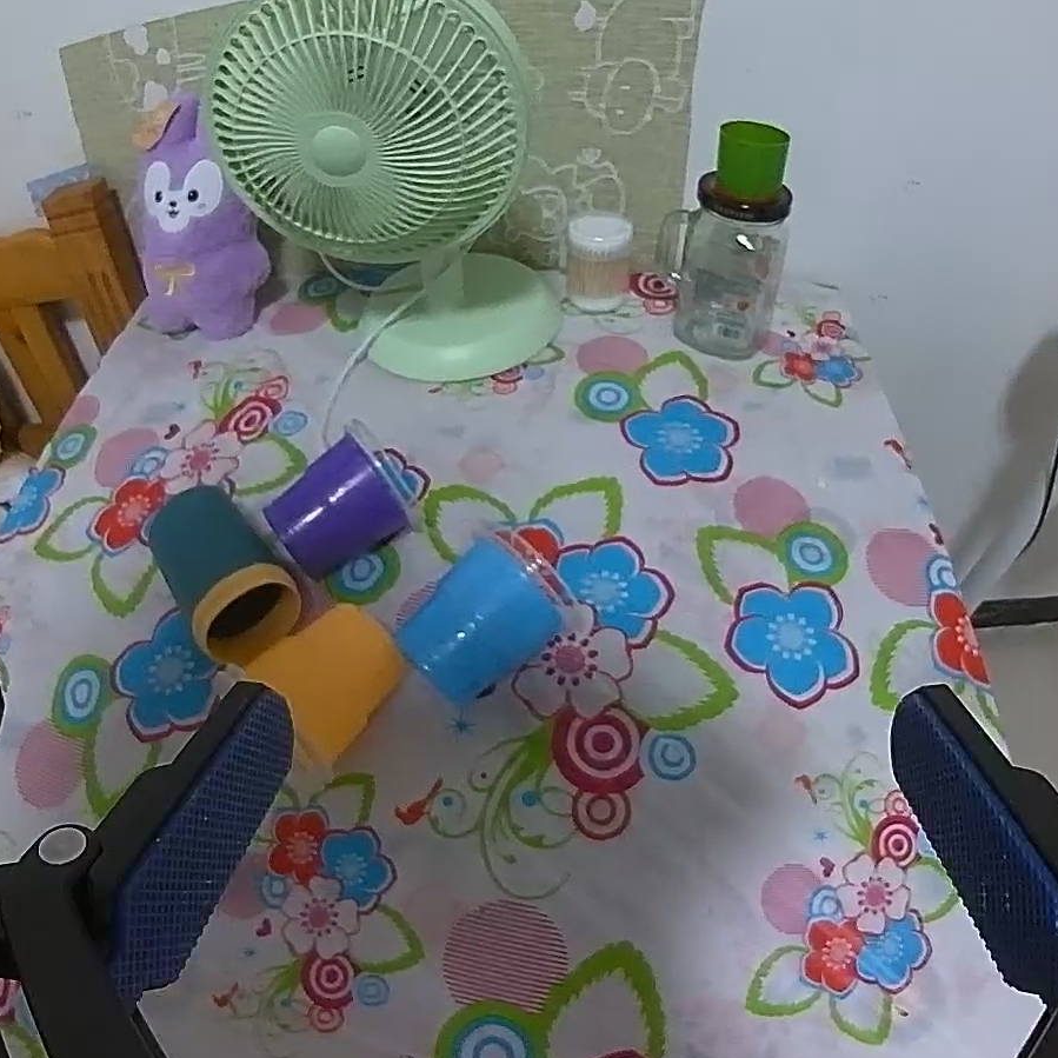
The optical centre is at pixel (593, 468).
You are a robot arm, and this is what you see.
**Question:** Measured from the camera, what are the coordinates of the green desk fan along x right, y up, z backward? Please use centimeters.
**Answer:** (-12.9, 21.8, -35.7)

